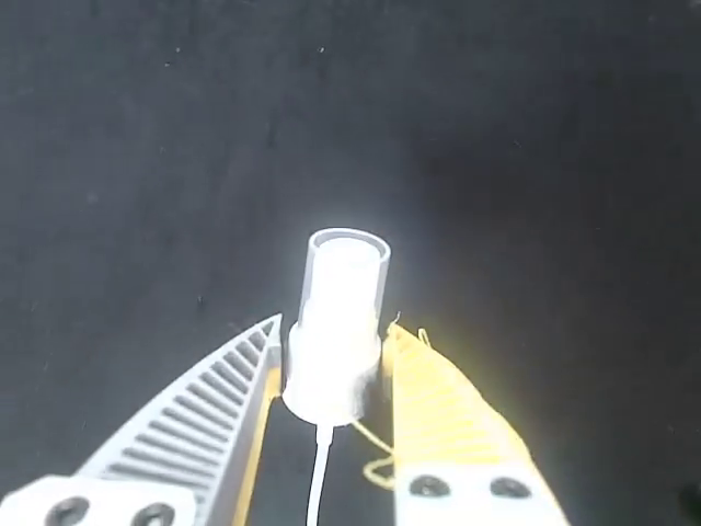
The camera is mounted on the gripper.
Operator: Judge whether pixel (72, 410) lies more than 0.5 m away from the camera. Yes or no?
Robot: No
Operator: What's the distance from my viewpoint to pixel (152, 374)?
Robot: 0.231 m
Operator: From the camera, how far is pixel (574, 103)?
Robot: 0.180 m
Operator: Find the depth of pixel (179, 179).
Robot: 0.196 m
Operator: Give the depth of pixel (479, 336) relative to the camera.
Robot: 0.218 m
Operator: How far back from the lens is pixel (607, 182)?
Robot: 0.191 m
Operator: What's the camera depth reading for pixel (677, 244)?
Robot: 0.201 m
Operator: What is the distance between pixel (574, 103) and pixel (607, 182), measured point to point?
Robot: 0.034 m
